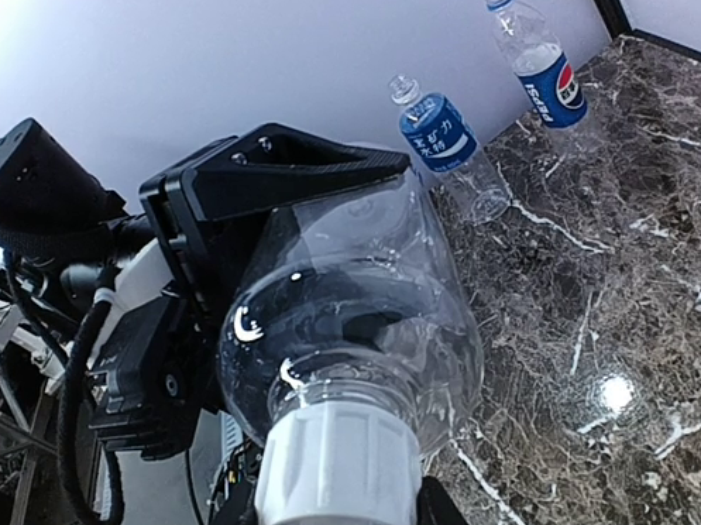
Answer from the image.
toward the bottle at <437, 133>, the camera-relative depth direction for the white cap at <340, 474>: farther
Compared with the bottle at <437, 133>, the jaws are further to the left in the image.
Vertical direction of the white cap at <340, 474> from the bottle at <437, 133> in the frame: down
